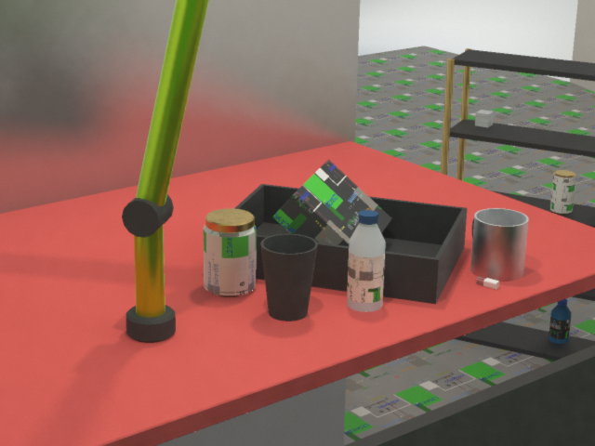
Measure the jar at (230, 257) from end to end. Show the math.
True size ~ 14.0 cm
Edge pixels: (230, 208), (230, 296)
Size in the image = 296 - 208 = 88 px
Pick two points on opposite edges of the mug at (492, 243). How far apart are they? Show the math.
True size ~ 8.6 cm
Edge pixels: (473, 242), (525, 247)
Size in the image = sqrt((525 - 473)**2 + (247 - 242)**2) = 52 px
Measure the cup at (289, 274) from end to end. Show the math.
True size ~ 13.4 cm
Edge pixels: (289, 234), (289, 321)
Size in the image = 321 - 234 = 87 px
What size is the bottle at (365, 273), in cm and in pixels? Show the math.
True size ~ 15.8 cm
Edge pixels: (364, 311), (368, 210)
Size in the image = sqrt((368 - 364)**2 + (311 - 210)**2) = 101 px
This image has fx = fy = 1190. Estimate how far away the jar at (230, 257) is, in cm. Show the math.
Distance from the camera = focal length * true size / size in the image = 1190 * 14.0 / 88 = 189.3 cm
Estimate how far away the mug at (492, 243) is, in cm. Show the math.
Distance from the camera = focal length * true size / size in the image = 1190 * 8.6 / 52 = 196.8 cm
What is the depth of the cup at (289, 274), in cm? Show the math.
Distance from the camera = focal length * true size / size in the image = 1190 * 13.4 / 87 = 183.3 cm
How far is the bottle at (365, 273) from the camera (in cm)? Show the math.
Distance from the camera = focal length * true size / size in the image = 1190 * 15.8 / 101 = 186.2 cm
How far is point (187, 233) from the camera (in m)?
2.14
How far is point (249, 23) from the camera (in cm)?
245.2
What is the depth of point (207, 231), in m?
1.85
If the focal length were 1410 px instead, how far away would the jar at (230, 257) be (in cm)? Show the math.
Distance from the camera = focal length * true size / size in the image = 1410 * 14.0 / 88 = 224.3 cm
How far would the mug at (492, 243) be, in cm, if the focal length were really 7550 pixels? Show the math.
Distance from the camera = focal length * true size / size in the image = 7550 * 8.6 / 52 = 1248.7 cm
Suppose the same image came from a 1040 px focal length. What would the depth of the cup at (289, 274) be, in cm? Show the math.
Distance from the camera = focal length * true size / size in the image = 1040 * 13.4 / 87 = 160.2 cm
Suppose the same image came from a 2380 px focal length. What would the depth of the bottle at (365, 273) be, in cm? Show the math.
Distance from the camera = focal length * true size / size in the image = 2380 * 15.8 / 101 = 372.3 cm
